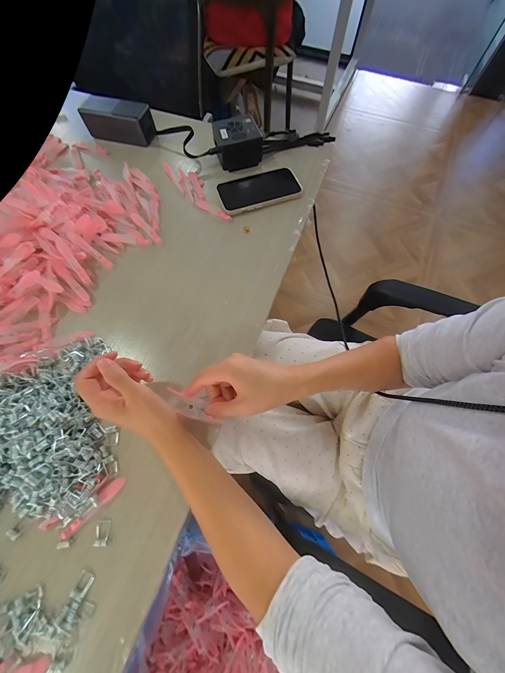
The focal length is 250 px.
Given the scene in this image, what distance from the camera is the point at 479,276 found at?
1.313 m

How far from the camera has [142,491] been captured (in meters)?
0.293

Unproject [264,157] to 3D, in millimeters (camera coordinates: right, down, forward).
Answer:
(23, -333, 468)

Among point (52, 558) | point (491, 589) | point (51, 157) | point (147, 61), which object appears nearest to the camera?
point (491, 589)

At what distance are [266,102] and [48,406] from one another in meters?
1.521

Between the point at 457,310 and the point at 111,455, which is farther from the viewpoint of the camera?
the point at 457,310

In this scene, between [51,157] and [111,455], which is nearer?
[111,455]

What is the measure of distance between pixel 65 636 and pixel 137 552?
3.54 inches

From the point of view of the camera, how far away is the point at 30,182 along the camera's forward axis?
0.389 meters

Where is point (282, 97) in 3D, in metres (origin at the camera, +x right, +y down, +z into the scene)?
(0.186, -1.495, 1.570)

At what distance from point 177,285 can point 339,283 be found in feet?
3.303

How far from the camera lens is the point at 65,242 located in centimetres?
38.1

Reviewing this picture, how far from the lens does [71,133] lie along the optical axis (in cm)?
51.0

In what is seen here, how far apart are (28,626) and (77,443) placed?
0.171m

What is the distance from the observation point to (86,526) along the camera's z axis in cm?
28.5

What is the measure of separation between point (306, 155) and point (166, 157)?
26.1cm

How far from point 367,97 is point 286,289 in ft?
5.204

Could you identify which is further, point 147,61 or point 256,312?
point 147,61

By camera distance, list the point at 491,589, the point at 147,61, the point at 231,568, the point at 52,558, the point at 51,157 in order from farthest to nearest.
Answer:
the point at 147,61, the point at 51,157, the point at 52,558, the point at 231,568, the point at 491,589

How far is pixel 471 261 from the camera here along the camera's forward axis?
1.310 metres

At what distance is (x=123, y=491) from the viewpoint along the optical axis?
0.295 meters

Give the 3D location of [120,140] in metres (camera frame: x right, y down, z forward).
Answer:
(-0.259, -0.383, 0.492)

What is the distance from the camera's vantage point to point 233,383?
277 mm
